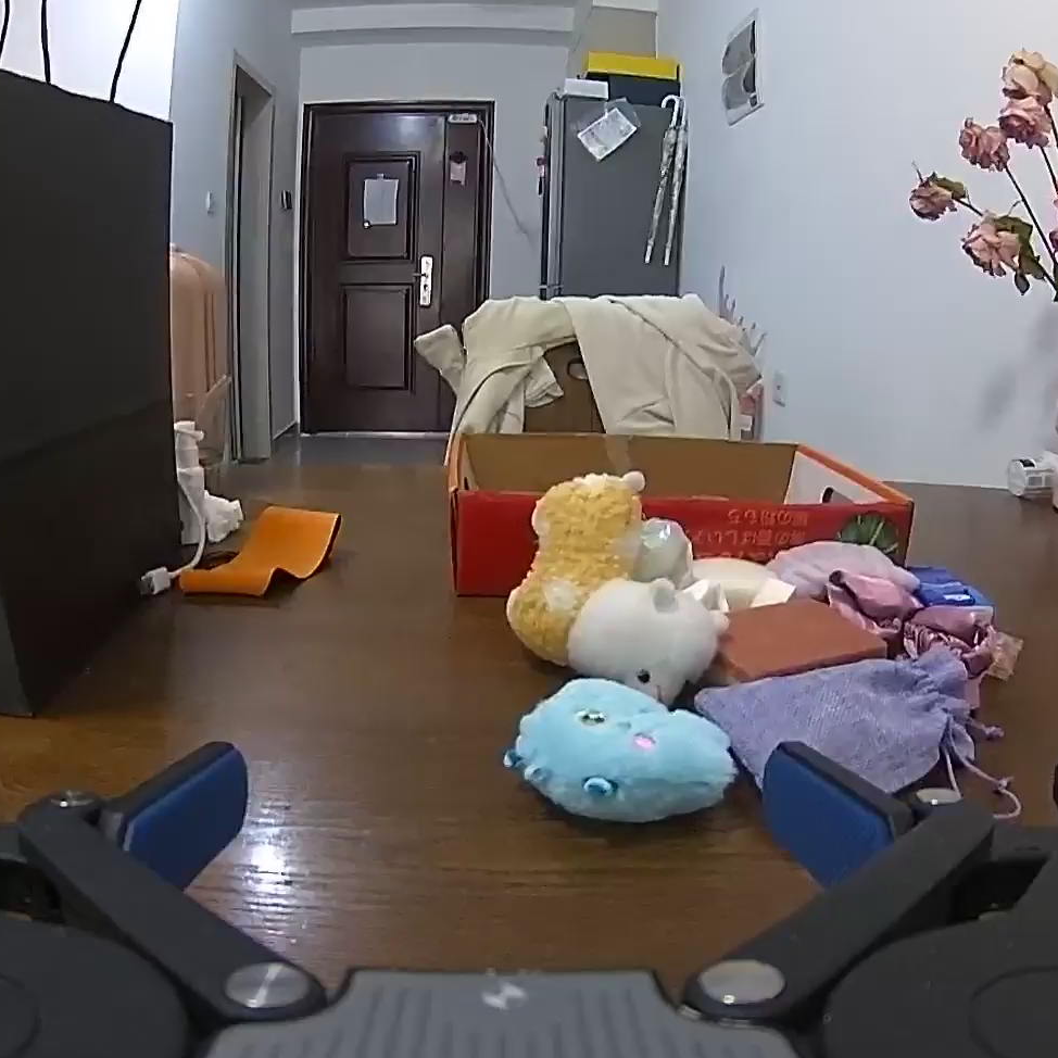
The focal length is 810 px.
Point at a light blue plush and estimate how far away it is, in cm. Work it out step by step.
Location: (599, 748)
Endpoints: (523, 718), (719, 799)
Size in pixels = sqrt((719 - 523)^2 + (799 - 718)^2) = 212 px
True size: about 8.3 cm
Distance = focal length * true size / size in pixels = 810 * 8.3 / 212 = 31.7 cm
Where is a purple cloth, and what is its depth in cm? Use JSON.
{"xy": [882, 719], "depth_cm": 31.6}
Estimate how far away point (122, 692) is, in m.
0.38
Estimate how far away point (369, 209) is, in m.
4.61
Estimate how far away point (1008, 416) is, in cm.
109.3
